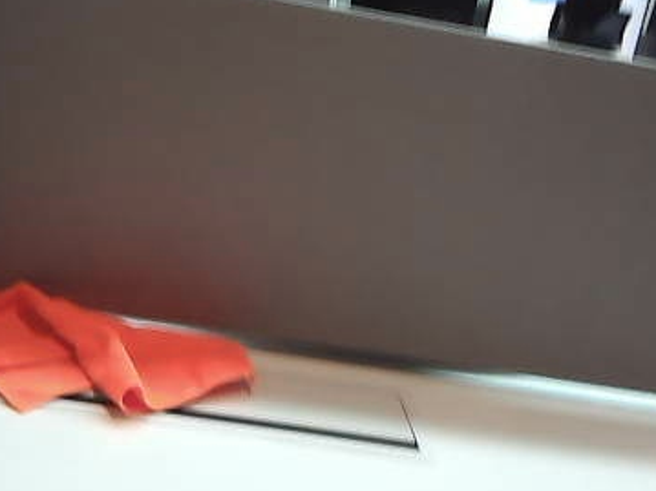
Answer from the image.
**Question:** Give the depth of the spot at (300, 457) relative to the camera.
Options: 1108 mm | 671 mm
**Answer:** 671 mm

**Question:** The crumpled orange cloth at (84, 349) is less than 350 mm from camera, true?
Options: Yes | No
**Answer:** No

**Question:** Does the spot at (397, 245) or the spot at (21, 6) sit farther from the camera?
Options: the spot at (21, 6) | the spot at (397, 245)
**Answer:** the spot at (397, 245)

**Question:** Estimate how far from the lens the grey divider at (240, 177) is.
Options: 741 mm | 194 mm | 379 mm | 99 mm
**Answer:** 741 mm

